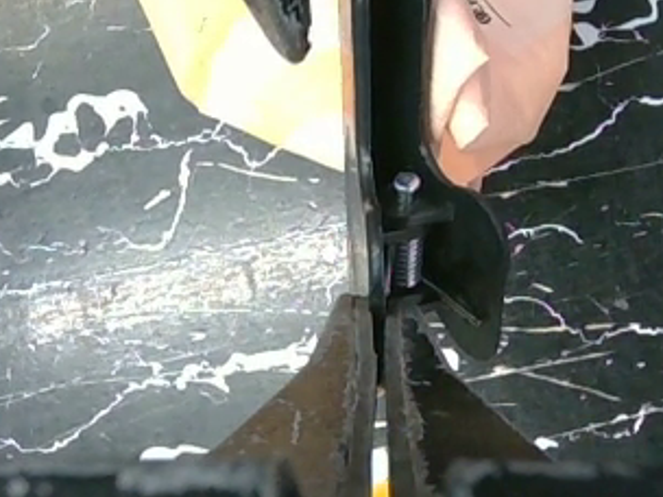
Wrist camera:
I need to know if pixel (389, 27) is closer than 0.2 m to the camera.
Yes
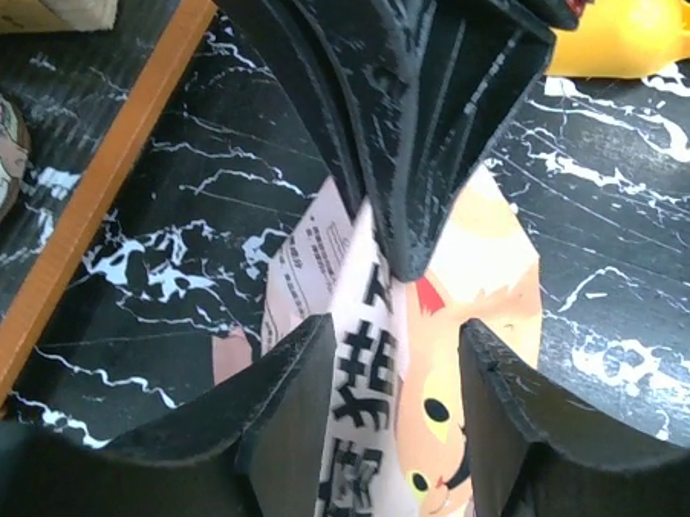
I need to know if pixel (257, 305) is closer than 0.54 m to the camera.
Yes
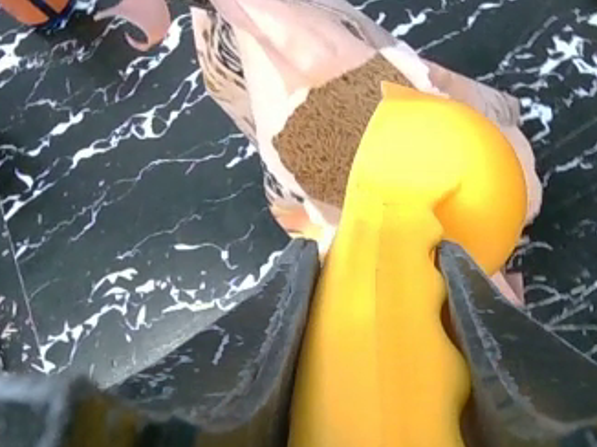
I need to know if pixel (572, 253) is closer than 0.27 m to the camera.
No
